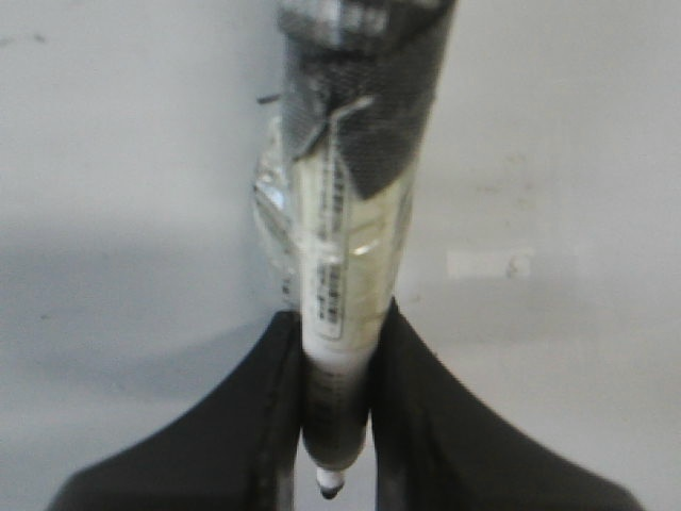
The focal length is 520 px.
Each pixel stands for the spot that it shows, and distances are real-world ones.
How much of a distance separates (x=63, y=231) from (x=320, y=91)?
6.3 centimetres

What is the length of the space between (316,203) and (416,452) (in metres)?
0.036

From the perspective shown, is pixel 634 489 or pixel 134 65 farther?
pixel 634 489

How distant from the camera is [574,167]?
10.1 cm

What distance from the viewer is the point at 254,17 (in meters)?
0.082

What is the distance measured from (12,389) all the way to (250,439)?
0.089 meters

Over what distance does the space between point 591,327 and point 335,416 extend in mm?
66

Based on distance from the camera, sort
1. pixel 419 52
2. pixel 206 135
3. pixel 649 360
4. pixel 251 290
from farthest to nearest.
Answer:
pixel 649 360, pixel 251 290, pixel 206 135, pixel 419 52

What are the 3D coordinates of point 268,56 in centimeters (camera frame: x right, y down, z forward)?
(-1.2, -2.9, 8.5)

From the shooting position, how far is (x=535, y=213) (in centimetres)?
10.6

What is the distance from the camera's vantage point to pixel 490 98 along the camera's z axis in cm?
9.1

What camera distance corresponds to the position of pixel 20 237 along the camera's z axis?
0.101 m

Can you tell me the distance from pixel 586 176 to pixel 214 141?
0.231ft

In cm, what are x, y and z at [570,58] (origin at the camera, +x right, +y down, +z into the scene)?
(3.8, -2.9, 8.9)

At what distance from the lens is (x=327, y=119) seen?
6.8 cm

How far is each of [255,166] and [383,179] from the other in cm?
3.1

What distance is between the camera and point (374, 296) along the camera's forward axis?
8.7 centimetres

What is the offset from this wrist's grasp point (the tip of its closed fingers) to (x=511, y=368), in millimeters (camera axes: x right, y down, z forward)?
(43, 1, 16)

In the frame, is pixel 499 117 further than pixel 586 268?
No

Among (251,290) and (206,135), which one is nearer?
(206,135)

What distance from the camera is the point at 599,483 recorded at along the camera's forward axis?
5.6 cm

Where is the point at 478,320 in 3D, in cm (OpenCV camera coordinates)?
(3.2, 2.0, 12.2)

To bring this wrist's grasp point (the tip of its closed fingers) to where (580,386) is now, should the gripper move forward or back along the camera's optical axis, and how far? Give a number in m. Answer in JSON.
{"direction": "forward", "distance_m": 0.022}

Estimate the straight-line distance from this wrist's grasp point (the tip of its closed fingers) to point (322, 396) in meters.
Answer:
0.017

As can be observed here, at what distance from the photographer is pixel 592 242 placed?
0.111 m

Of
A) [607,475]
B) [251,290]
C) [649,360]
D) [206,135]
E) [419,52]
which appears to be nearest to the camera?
[419,52]

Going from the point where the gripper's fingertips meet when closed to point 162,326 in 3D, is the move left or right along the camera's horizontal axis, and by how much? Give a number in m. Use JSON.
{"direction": "left", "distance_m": 0.039}
